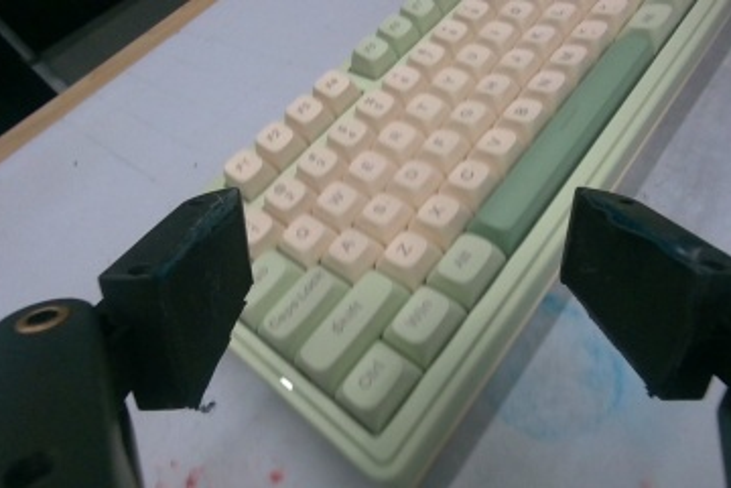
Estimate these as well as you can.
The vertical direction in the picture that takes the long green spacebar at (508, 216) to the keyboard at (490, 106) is up.
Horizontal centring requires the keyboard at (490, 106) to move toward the left.
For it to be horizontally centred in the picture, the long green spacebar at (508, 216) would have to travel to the left.
